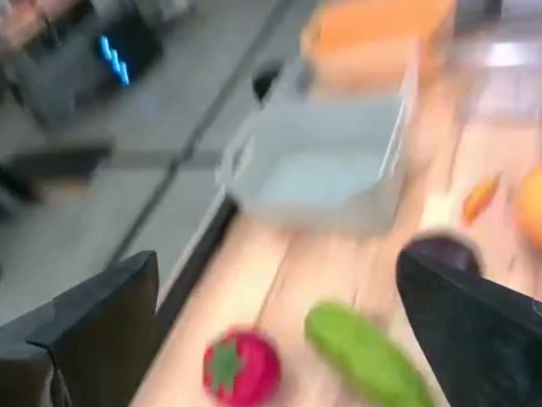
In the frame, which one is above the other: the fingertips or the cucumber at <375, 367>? The fingertips.
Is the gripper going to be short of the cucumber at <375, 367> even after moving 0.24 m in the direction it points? No.
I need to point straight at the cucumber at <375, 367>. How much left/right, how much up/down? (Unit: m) Right 0.088 m; down 0.158 m.
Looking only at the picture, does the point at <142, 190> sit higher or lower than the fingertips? Higher.
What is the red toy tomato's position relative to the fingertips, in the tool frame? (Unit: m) Left 0.010 m; down 0.178 m; forward 0.160 m.
